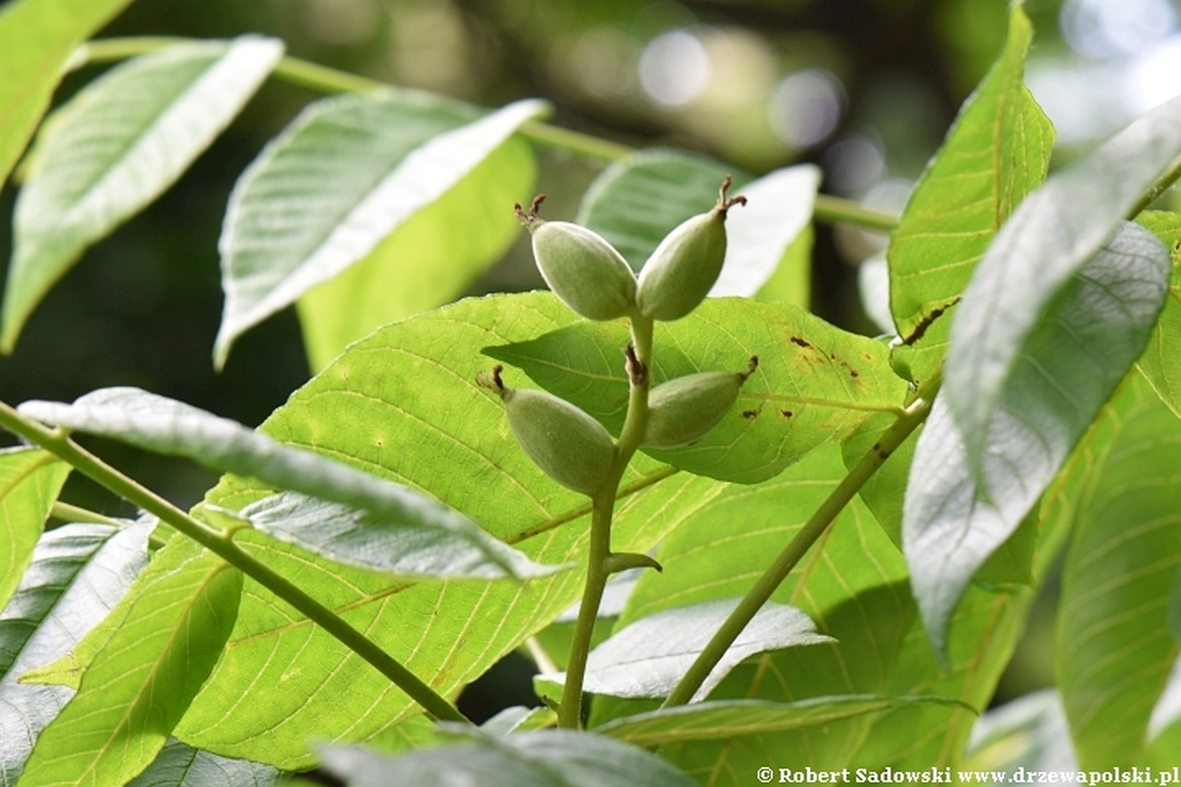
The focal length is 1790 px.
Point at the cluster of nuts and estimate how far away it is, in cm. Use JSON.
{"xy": [629, 299], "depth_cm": 32.8}
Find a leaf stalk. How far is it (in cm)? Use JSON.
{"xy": [802, 545], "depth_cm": 33.3}
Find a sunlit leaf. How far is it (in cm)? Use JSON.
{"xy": [422, 622], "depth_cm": 36.6}
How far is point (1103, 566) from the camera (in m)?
0.470
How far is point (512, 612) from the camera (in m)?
0.370
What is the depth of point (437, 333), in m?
0.354
